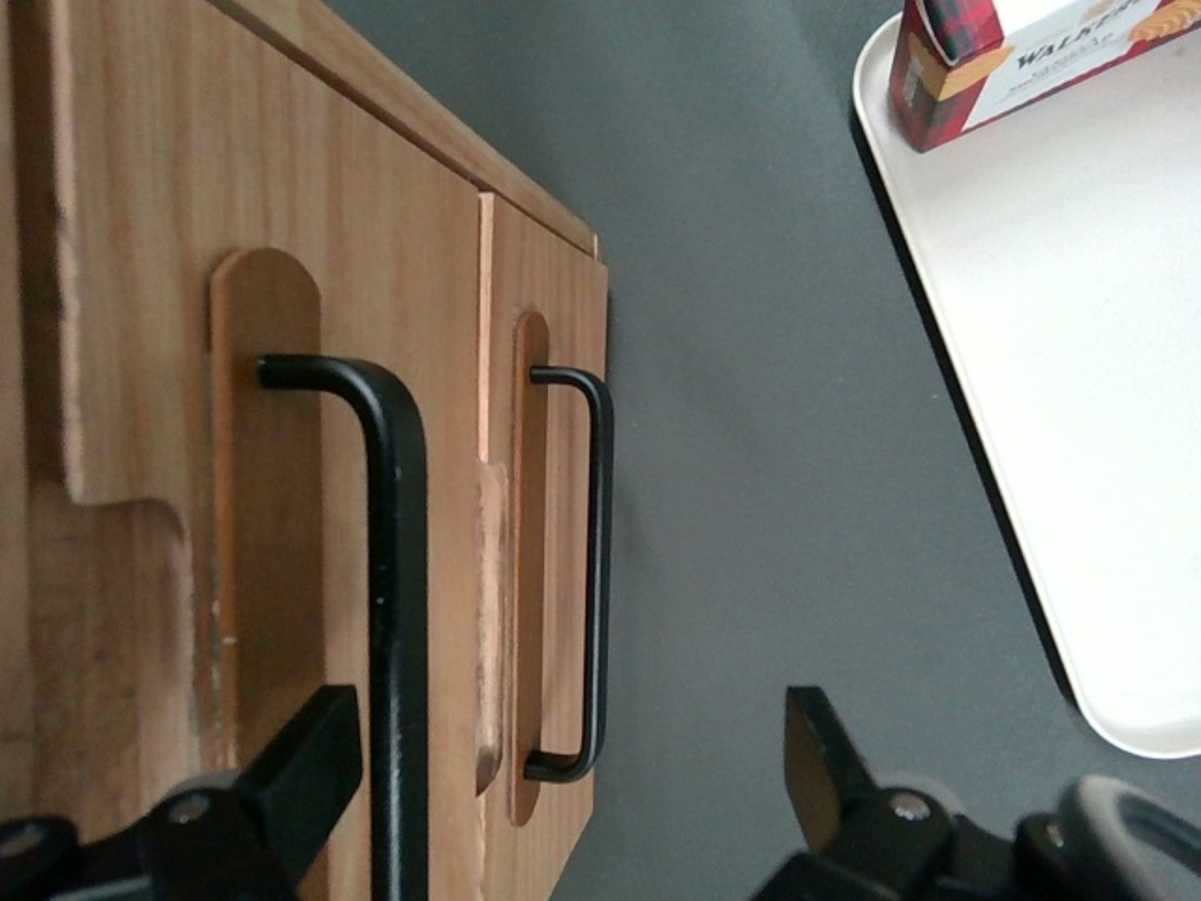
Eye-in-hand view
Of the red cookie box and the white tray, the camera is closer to the red cookie box.
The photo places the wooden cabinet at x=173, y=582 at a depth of 130 millimeters.
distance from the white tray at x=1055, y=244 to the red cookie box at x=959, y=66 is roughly 125 millimeters
